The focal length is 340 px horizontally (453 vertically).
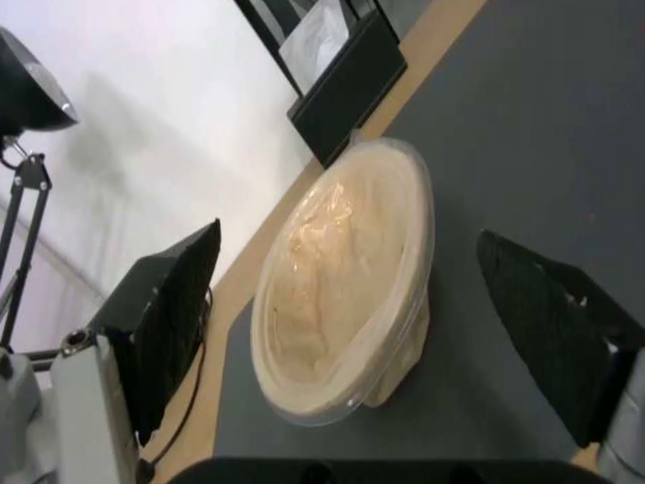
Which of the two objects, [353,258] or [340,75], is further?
[340,75]

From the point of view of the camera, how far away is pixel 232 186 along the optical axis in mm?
714

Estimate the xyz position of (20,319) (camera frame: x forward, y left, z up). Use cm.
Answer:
(68.6, 62.6, -12.1)

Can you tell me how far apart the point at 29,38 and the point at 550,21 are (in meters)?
0.804

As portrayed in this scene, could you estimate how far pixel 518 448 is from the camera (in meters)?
0.152

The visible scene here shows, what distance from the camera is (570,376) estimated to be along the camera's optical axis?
83 millimetres

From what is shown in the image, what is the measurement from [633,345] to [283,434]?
257 mm

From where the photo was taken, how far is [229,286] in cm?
65.0

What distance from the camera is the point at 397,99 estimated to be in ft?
1.703

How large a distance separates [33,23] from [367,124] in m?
0.610

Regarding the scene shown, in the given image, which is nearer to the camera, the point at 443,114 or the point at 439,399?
the point at 439,399

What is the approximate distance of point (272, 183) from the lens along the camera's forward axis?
0.729m

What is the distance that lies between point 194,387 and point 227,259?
28.5cm

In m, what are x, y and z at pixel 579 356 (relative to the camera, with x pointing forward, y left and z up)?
(0.079, -0.061, -0.020)

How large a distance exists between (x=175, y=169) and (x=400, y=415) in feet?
2.063

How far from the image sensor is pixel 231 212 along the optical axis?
0.727 meters

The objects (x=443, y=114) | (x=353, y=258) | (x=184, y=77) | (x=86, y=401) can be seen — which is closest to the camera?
(x=86, y=401)

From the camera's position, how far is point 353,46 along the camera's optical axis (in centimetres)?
54.3

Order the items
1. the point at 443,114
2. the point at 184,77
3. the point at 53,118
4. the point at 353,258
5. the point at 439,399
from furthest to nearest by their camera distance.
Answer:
the point at 184,77 > the point at 53,118 > the point at 443,114 > the point at 353,258 > the point at 439,399

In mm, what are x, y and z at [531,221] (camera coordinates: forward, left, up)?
(213, -133, 10)

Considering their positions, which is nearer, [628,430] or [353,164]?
[628,430]

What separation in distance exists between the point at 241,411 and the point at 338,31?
1.597ft

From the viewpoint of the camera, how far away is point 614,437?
7.3cm
